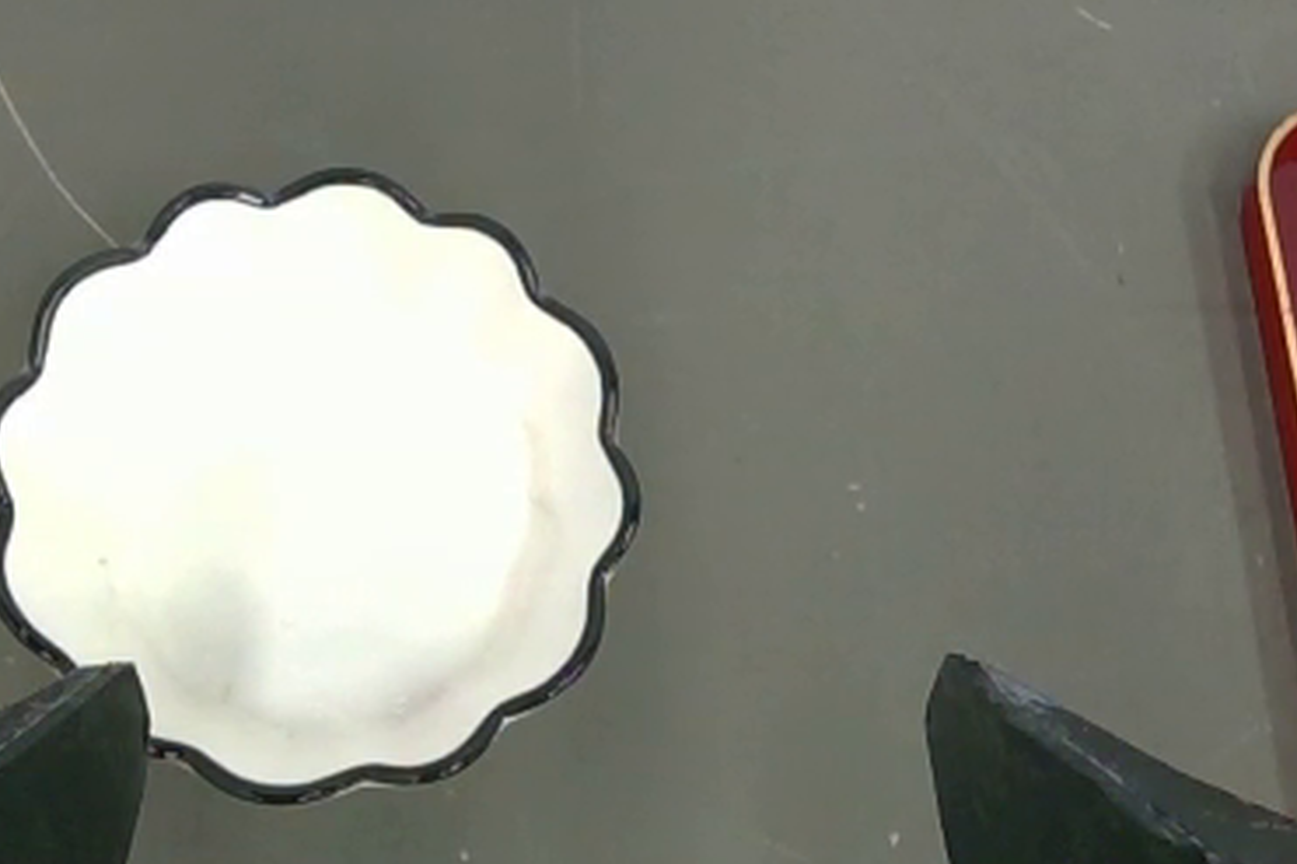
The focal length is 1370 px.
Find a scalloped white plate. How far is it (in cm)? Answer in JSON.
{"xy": [312, 522], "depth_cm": 32.3}
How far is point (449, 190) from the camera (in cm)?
36.4
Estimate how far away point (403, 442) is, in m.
0.329
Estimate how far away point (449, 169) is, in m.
0.365
